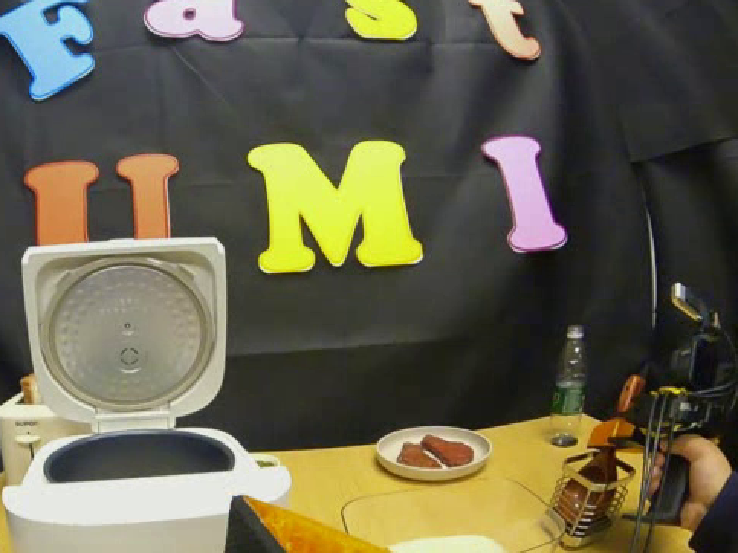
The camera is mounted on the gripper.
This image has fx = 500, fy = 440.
Estimate the camera's range to the spot at x=67, y=219. Give it in millimetres. Tell me briefly.
Answer: Roughly 808mm from the viewpoint.
Need the closer of the spot at x=112, y=300 and the rice cooker near x=135, y=532 to the camera. Tell me briefly.
Answer: Looks like the rice cooker near x=135, y=532.
Is it the spot at x=185, y=543 or the spot at x=475, y=295 that's closer to the camera? Answer in a sentence.
Answer: The spot at x=185, y=543 is closer to the camera.
Which one is closer to the lens, the spot at x=498, y=384 or the spot at x=6, y=495, in this image? Tell me briefly.
Answer: The spot at x=6, y=495.
What's the depth of the spot at x=2, y=234 in this frame, in millimetres? Answer in a sentence.
Answer: It's 741mm away.
